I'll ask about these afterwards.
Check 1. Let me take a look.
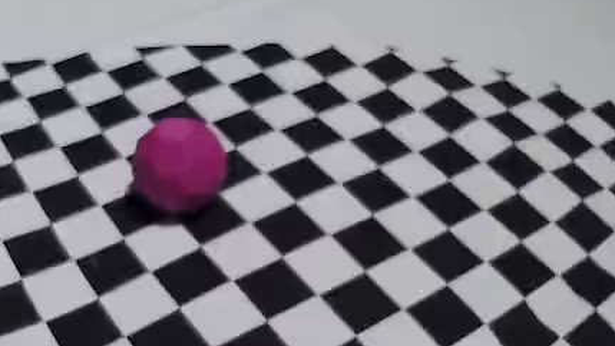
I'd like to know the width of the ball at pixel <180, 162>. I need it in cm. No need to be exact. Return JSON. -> {"result_cm": 3}
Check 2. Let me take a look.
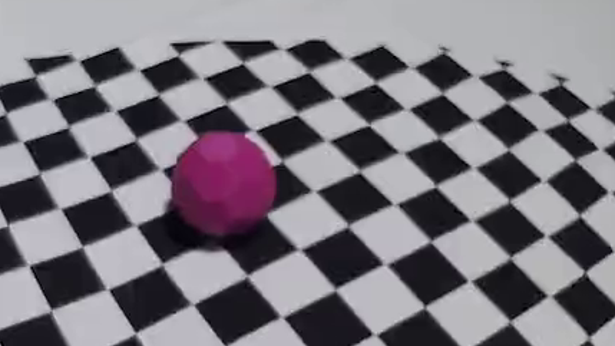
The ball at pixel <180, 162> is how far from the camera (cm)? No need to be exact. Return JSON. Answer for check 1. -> {"result_cm": 26}
